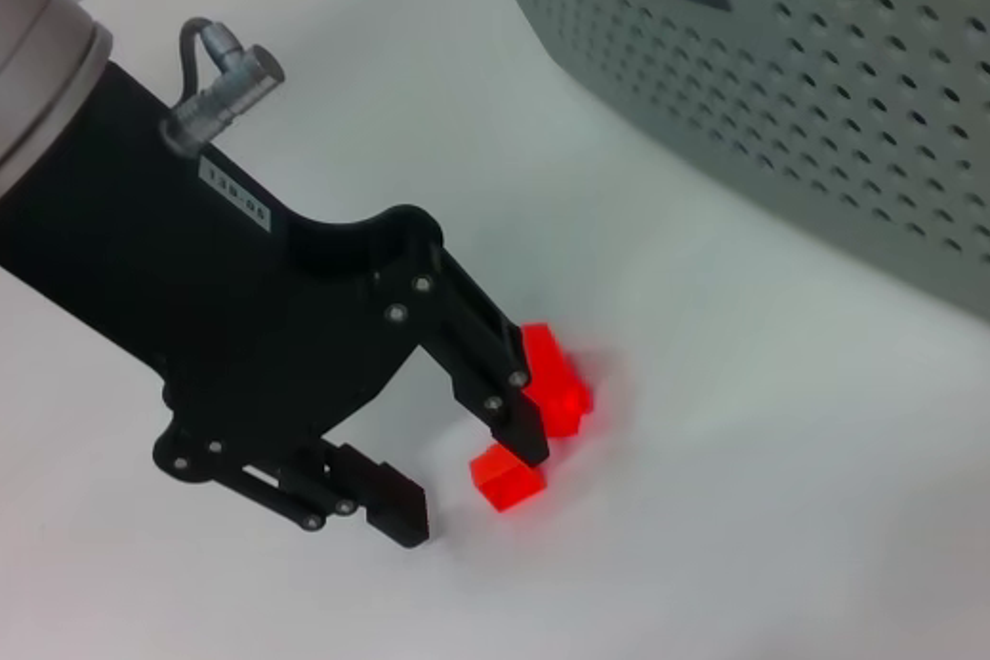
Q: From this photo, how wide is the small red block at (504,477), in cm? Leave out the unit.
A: 1.4
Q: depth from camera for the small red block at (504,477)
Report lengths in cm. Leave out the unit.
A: 31.2
